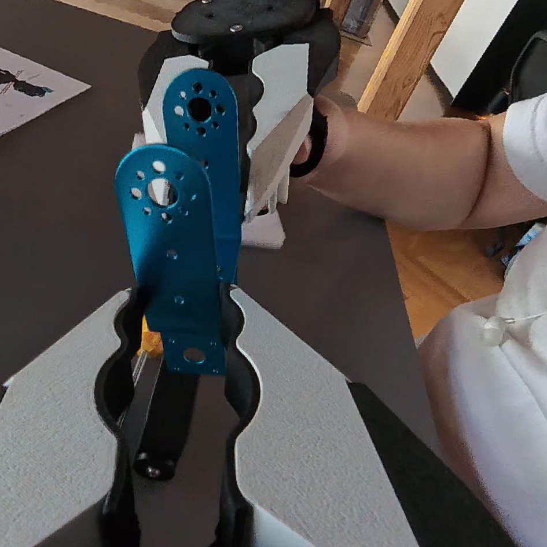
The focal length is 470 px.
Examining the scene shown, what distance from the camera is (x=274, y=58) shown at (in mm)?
227

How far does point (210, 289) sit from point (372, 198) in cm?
32.4

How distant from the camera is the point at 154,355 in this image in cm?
24.5

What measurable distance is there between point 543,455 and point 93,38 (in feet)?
1.985

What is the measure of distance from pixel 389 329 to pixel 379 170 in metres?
0.141

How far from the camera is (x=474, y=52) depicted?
15.776 feet

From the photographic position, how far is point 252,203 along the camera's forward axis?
0.591 ft

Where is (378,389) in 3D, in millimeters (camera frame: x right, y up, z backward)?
(62, -73, -300)

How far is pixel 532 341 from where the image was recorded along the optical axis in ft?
1.031

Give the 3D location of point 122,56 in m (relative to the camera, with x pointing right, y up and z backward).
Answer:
(-0.182, 0.252, -0.559)

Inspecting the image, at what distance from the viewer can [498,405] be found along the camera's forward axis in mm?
300

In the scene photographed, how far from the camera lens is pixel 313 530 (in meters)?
0.065

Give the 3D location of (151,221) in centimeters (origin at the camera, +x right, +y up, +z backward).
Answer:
(-3.3, 1.3, -12.2)

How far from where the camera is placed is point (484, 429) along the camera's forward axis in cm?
29.7

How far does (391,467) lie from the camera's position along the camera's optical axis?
78mm
